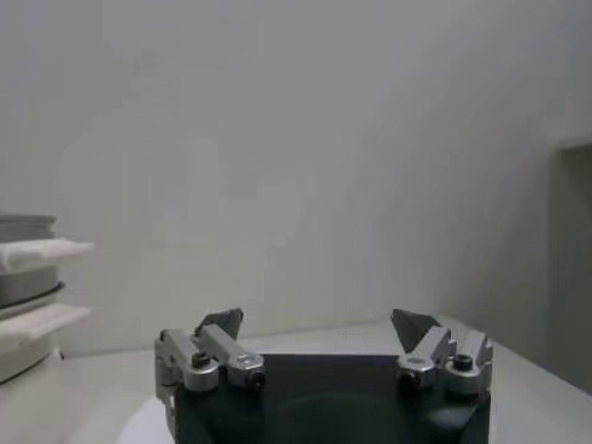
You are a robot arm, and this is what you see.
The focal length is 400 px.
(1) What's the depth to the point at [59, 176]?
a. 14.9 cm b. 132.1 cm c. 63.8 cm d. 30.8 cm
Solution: c.
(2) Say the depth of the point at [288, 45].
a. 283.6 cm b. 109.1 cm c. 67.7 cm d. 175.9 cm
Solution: c.
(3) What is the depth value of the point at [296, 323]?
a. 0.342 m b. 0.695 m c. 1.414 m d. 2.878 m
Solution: b.
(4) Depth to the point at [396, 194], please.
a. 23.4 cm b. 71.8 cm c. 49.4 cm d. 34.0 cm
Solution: b.
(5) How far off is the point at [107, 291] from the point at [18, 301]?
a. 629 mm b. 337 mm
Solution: b.
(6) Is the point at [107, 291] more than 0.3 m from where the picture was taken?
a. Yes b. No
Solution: a.
